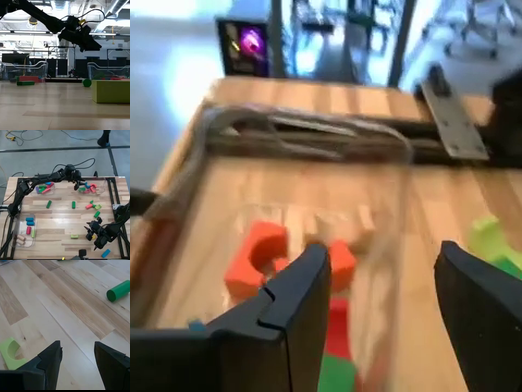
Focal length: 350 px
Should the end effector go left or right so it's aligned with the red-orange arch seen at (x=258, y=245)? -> left
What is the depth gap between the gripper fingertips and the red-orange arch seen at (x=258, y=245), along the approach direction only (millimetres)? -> 155
